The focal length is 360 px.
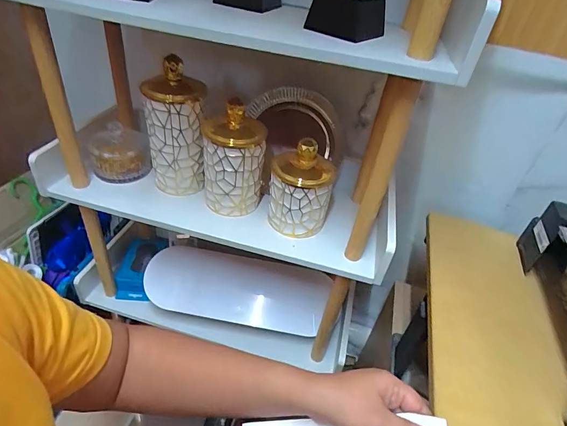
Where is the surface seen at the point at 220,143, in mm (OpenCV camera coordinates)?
(-97, -108, 551)

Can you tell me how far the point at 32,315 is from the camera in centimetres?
25.4

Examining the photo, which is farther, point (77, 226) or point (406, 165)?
point (77, 226)

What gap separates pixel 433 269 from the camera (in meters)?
0.547

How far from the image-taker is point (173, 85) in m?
0.597

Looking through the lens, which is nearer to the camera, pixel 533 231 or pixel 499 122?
pixel 533 231

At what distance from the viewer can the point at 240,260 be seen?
82.7 cm

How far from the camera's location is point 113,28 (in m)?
0.665

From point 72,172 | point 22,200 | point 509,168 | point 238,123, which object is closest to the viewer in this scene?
point 238,123

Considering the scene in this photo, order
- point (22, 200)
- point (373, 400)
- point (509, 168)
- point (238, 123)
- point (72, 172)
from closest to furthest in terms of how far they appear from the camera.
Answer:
point (373, 400) → point (238, 123) → point (72, 172) → point (509, 168) → point (22, 200)

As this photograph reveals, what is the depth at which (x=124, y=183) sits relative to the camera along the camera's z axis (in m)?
0.682

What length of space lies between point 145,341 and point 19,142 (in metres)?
0.973

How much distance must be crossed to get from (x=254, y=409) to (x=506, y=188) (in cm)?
69.5

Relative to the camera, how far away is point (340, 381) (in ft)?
1.168

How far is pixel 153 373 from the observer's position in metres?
0.368

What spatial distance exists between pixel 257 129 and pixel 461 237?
1.295ft

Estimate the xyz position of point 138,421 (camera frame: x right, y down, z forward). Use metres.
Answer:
(-0.443, 0.637, 1.111)

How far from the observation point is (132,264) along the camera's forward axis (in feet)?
2.852

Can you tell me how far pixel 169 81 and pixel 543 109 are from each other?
68.7 cm

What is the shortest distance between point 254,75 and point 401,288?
56.6 cm

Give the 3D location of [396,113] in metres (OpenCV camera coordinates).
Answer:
(0.136, -0.121, 0.431)

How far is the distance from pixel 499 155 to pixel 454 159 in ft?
0.282

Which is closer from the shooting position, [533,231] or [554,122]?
[533,231]
